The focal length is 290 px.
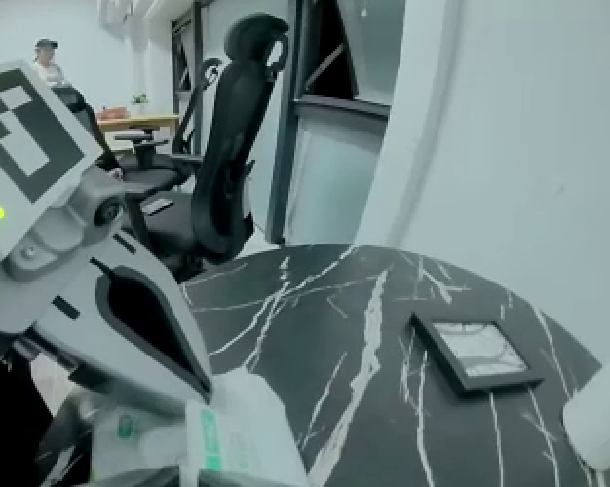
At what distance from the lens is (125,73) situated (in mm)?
3037

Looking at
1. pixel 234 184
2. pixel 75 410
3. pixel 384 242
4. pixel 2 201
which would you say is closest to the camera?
pixel 2 201

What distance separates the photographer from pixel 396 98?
744 mm

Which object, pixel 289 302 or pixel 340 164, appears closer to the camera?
pixel 289 302

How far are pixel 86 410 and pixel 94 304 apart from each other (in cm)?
12.5

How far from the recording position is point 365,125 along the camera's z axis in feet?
4.090

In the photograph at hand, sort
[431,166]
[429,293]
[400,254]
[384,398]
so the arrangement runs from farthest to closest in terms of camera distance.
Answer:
[431,166] → [400,254] → [429,293] → [384,398]

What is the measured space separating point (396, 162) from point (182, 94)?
3.285 meters

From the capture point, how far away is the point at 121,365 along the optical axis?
0.104m

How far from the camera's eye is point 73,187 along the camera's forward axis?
4.13 inches

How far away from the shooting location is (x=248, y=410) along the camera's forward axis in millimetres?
152

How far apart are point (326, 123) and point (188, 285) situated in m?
1.323

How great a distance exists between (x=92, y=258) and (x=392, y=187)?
75.2 cm

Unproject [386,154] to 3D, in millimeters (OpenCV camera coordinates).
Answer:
(208, -223, 791)

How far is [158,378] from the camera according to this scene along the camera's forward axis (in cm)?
11.8

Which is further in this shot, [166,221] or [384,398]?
[166,221]

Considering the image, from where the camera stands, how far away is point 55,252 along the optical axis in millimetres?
93

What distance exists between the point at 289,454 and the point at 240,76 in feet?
3.031

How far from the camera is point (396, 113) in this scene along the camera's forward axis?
2.464 ft

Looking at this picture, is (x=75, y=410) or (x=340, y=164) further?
(x=340, y=164)

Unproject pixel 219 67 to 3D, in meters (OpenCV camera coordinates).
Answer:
(-0.489, -1.221, 1.914)

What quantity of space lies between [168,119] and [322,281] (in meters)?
2.257

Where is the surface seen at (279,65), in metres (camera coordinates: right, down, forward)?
(-0.049, -0.576, 0.949)
